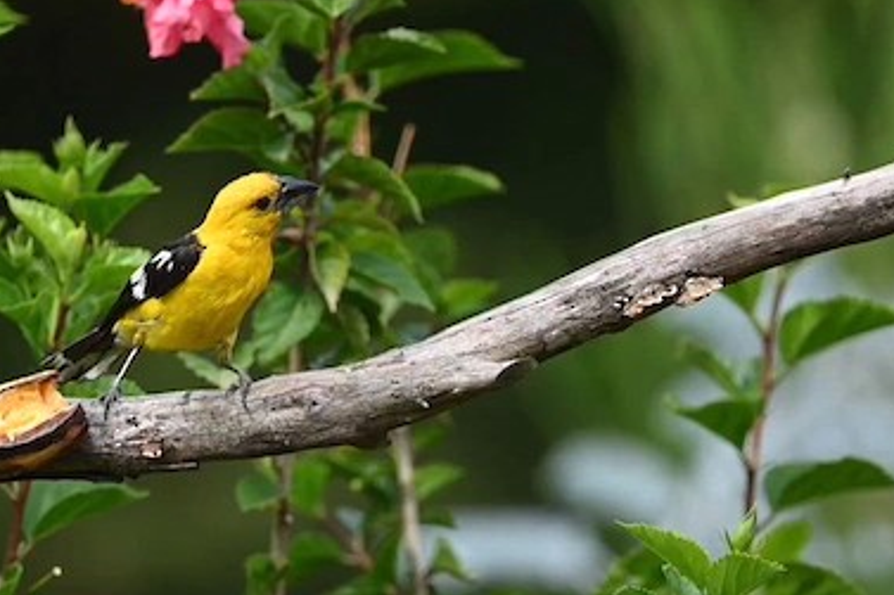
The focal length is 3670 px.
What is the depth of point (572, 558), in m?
2.954
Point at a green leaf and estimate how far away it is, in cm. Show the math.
Position in the image: (423, 55)
Edge pixels: (349, 58), (518, 60)
Apparent size = sqrt((518 - 349)^2 + (60 - 58)^2) = 169 px
Real size ≈ 10.8 cm
Distance from the camera = focal length * real size / apparent size = 3670 * 10.8 / 169 = 234.5 cm
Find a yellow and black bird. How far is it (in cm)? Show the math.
Position in the image: (193, 283)
Edge pixels: (62, 380), (311, 183)
Apparent size = sqrt((311 - 62)^2 + (380 - 183)^2) = 318 px
Real size ≈ 18.9 cm
Distance from the camera = focal length * real size / apparent size = 3670 * 18.9 / 318 = 218.1 cm
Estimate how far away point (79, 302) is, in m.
2.288
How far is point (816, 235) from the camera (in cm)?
206.1
